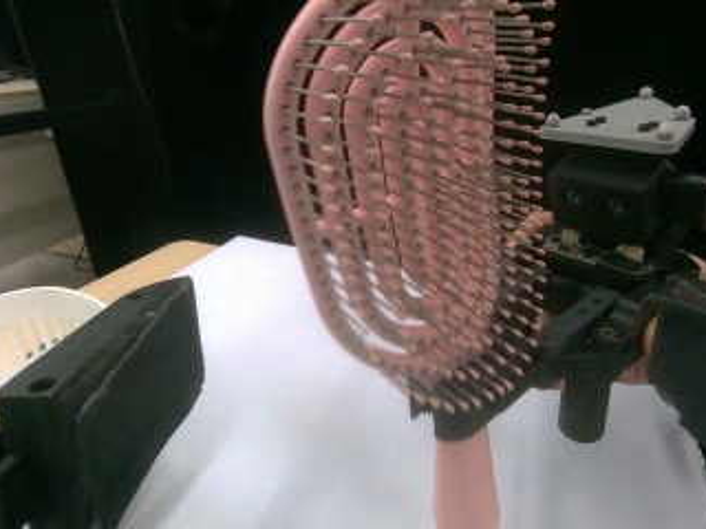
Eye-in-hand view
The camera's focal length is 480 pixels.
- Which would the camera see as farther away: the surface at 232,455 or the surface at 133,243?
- The surface at 133,243
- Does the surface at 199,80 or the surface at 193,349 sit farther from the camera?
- The surface at 199,80
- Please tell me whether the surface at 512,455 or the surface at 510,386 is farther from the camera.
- The surface at 512,455
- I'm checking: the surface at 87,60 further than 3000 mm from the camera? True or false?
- False
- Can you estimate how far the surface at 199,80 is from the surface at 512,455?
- 1414 mm
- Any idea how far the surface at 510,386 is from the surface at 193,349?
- 111 mm
